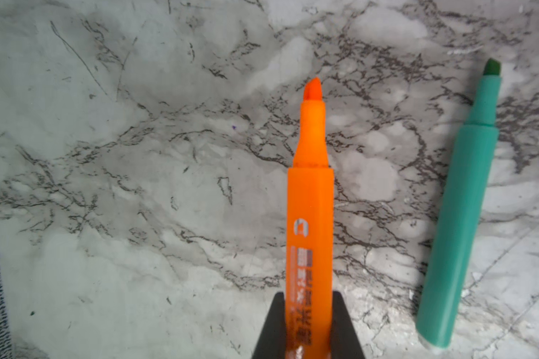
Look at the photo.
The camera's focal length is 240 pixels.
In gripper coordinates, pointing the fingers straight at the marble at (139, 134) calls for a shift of 10.4 centimeters left and 3.8 centimeters up.
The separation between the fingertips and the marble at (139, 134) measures 13.6 centimeters.
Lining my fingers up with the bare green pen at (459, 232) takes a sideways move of 6.7 centimeters right.
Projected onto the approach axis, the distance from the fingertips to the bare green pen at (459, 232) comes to 1.8 centimeters.
